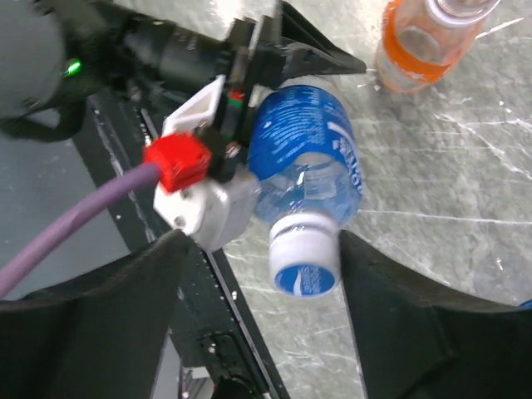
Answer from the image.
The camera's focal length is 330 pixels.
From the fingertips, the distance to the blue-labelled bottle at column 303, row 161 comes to 40 millimeters.
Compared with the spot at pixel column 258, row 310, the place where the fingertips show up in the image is higher.
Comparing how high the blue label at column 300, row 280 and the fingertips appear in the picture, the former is lower.
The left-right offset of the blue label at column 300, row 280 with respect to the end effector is 17 millimeters right.
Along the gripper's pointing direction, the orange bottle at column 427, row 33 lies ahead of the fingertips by 82 millimeters.
